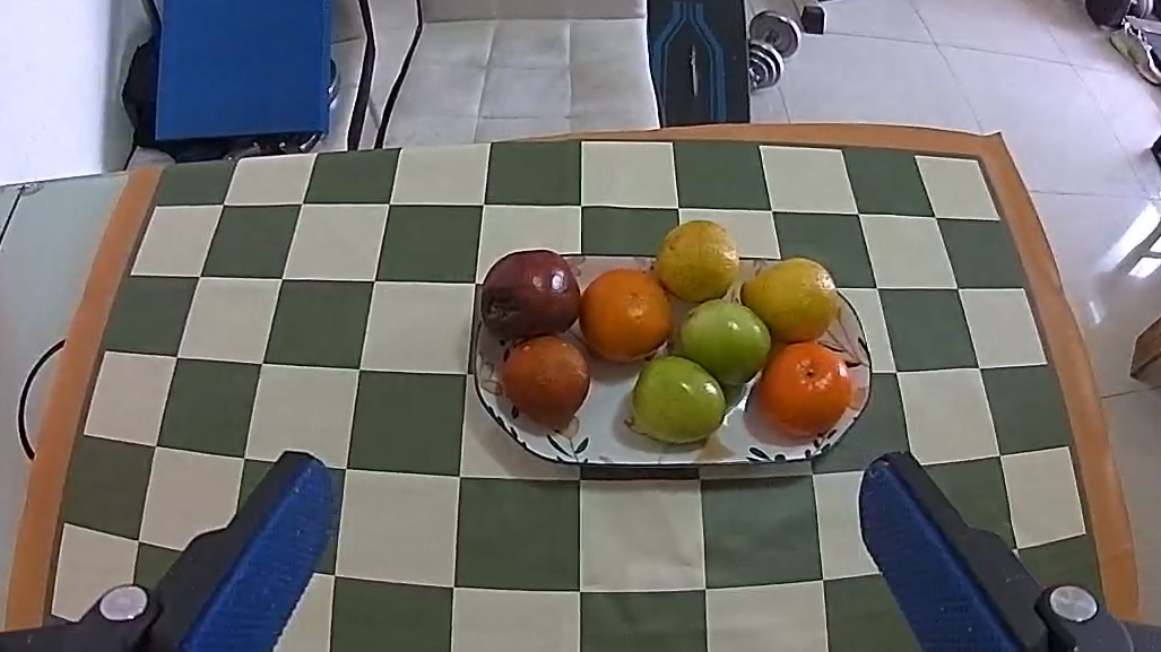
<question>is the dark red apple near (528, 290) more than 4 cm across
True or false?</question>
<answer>True</answer>
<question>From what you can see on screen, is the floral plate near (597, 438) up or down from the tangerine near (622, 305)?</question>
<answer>Down</answer>
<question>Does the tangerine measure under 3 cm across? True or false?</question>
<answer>False</answer>
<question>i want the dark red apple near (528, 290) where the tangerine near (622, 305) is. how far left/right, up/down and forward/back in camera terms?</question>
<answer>Right: 6.0 cm, down: 1.0 cm and forward: 2.0 cm</answer>
